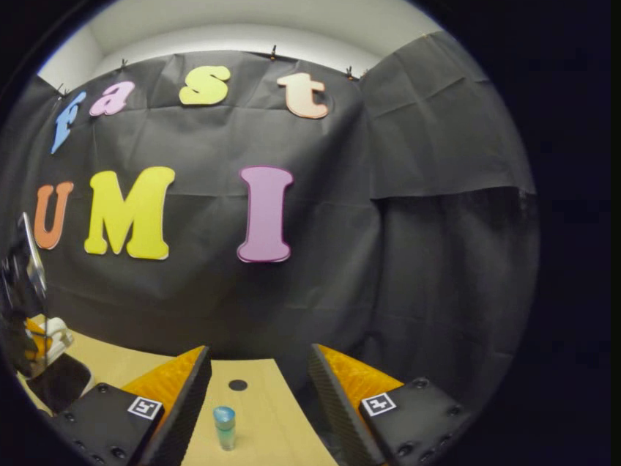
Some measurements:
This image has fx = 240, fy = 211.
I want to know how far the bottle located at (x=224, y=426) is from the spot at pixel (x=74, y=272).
0.719 meters
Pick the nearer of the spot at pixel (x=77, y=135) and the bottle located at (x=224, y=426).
The bottle located at (x=224, y=426)
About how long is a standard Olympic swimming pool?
50 metres
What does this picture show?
A fisheye view shows a two-fingered gripper over a light wooden table with a small bluish bottle on it, in front of a black cloth hung with colorful letters.
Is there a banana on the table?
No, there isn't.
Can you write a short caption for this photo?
A robot gripper faces a small bottle beneath bright letters on a black curtain.
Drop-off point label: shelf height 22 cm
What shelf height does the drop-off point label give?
The label gives a shelf height of 22 cm.
